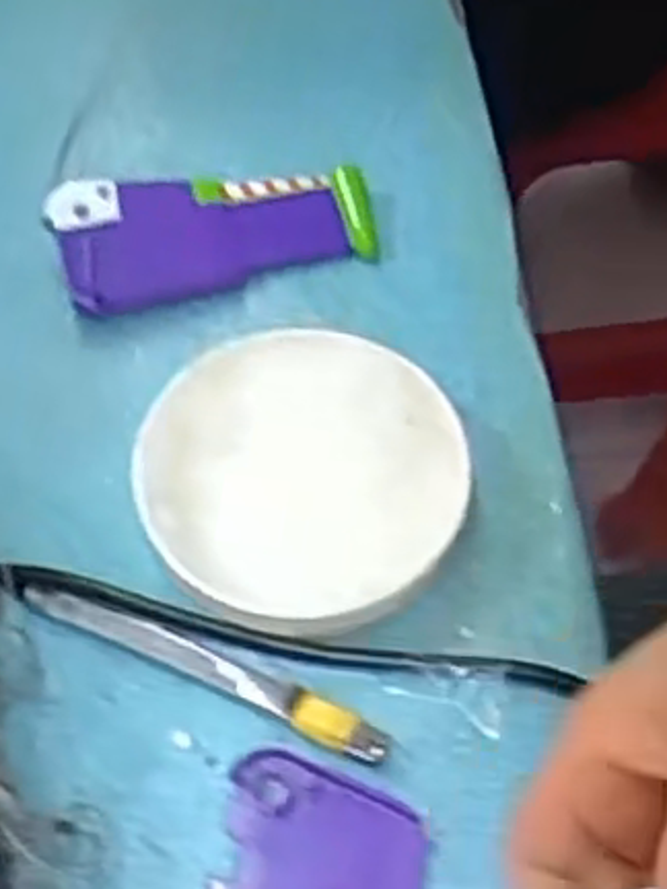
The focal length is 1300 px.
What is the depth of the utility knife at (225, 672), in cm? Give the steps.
Edge pixels: (30, 586), (389, 755)
Physical span parallel to the image plane ≈ 12.6 cm
Span in pixels = √((389 - 30)² + (755 - 586)²) = 397 px
Distance from the camera = focal length · physical span / span in pixels = 1300 · 12.6 / 397 = 41.3 cm
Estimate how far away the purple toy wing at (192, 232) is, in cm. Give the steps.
Edge pixels: (59, 256), (372, 207)
Physical span parallel to the image plane ≈ 12.0 cm
Span in pixels = √((372 - 59)² + (256 - 207)²) = 317 px
Distance from the camera = focal length · physical span / span in pixels = 1300 · 12.0 / 317 = 49.2 cm
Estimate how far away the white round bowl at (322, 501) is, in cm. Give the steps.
Edge pixels: (128, 478), (473, 478)
Physical span parallel to the image plane ≈ 11.4 cm
Span in pixels = 473 - 128 = 345 px
Distance from the camera = focal length · physical span / span in pixels = 1300 · 11.4 / 345 = 43.0 cm
